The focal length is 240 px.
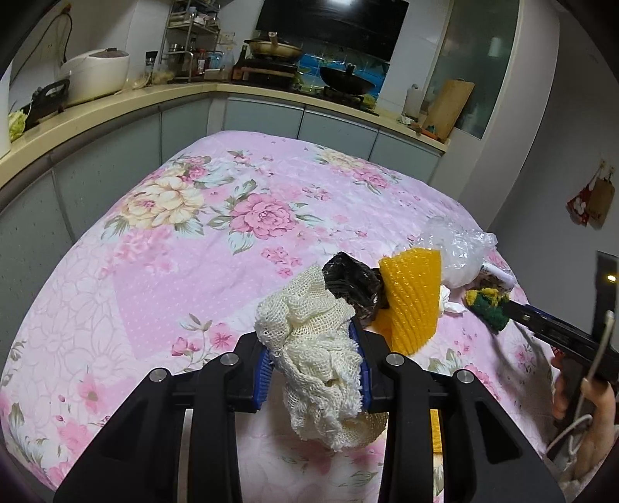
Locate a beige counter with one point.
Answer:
[116,112]

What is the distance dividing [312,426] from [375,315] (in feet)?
0.382

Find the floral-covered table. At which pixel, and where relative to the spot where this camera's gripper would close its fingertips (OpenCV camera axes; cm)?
(194, 248), offset (-10.6, -4.3, 7.1)

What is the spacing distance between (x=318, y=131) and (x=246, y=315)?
3.415ft

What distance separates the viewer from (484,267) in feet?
0.763

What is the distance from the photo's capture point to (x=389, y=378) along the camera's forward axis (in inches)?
2.76

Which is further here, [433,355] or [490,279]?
[490,279]

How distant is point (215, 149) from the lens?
0.362m

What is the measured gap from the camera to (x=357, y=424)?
73 millimetres

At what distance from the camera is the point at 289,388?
0.275ft

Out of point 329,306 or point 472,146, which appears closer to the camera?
point 329,306

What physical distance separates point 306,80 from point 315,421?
1686 millimetres

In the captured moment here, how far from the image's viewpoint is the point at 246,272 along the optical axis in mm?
198

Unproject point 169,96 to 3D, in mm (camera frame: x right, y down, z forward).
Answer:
(-429, -493, 512)

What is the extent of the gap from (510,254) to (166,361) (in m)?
2.627

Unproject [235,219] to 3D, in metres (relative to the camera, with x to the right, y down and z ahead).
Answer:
(-0.078, -0.041, 0.245)

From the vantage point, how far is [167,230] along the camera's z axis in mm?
209

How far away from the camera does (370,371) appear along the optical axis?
0.073m
